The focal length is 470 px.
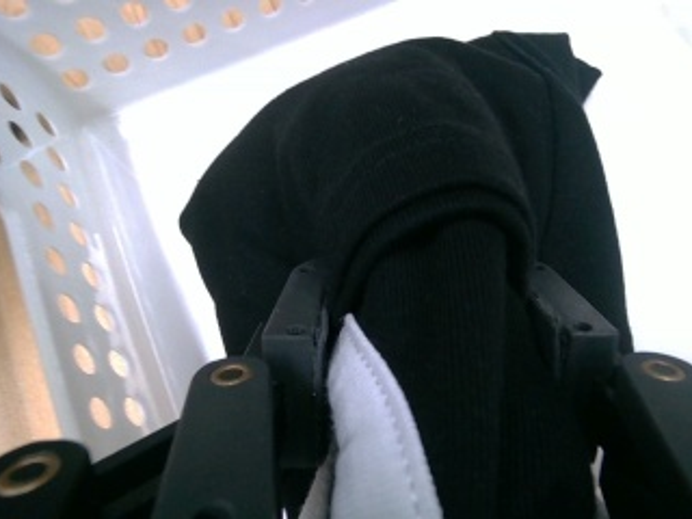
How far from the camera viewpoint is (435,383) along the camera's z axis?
70mm

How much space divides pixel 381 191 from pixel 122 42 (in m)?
0.138

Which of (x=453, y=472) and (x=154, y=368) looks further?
(x=154, y=368)

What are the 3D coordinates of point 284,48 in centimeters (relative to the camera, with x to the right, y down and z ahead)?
(-2.6, -9.0, 20.1)

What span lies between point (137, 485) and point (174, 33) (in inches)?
6.45

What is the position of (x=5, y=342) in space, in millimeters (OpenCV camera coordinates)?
(-120, 29, 173)

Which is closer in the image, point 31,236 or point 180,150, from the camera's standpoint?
point 31,236

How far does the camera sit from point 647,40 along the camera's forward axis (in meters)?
0.192

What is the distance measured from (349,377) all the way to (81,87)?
0.541ft

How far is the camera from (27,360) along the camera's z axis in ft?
0.561

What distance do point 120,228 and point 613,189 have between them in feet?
0.618

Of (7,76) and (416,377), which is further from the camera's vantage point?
(7,76)

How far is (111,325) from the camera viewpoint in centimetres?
15.2

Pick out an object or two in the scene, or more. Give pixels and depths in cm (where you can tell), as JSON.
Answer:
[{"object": "black garment", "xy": [427, 163]}, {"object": "basket wall", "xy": [48, 130], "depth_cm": 17.0}]

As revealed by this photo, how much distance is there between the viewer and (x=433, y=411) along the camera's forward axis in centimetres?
6.8

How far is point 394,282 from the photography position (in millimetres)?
81

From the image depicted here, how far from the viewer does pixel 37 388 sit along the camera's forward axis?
16.8 cm

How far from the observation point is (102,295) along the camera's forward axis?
0.155m
